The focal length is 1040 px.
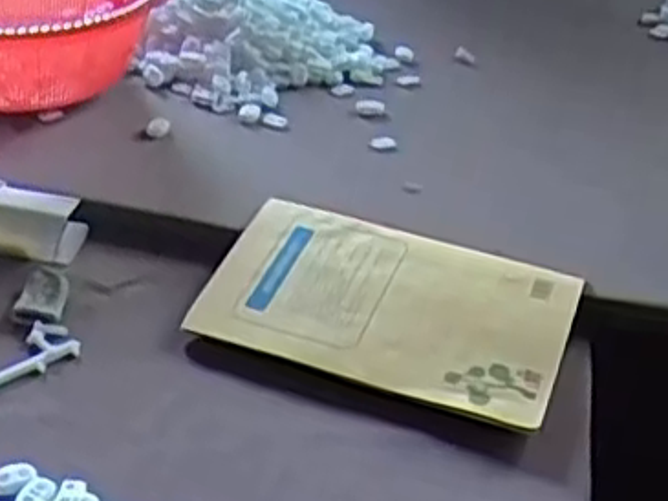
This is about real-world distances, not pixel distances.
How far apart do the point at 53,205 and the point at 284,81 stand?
0.940 ft

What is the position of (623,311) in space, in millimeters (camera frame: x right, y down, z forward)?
(176, 38, 652)

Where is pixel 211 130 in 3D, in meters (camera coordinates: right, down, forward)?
(-0.098, -0.095, 0.828)

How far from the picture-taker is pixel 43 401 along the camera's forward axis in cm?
55.9

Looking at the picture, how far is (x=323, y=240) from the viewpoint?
676 mm

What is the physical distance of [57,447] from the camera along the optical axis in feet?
1.732

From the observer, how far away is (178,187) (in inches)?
31.96

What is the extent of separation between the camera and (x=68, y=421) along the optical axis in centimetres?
54.9

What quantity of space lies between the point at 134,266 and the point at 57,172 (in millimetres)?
178

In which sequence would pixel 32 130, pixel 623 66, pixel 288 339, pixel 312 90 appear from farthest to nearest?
pixel 623 66, pixel 312 90, pixel 32 130, pixel 288 339

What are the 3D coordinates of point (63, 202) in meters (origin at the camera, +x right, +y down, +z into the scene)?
(-0.176, -0.032, 0.668)

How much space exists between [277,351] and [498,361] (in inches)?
4.93

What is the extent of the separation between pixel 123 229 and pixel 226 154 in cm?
14.1

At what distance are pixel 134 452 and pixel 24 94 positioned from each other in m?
0.392

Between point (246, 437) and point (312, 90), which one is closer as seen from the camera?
point (246, 437)

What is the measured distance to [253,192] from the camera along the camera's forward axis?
2.622 ft

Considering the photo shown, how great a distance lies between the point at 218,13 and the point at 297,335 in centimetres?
42.9

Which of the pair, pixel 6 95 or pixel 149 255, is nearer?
pixel 149 255

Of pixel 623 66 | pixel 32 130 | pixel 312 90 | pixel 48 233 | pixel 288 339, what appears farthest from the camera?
pixel 623 66

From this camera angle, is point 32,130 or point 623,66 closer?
point 32,130

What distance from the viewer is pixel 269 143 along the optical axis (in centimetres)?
81.6

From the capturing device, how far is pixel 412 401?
57.0 centimetres

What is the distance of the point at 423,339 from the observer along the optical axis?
0.611m
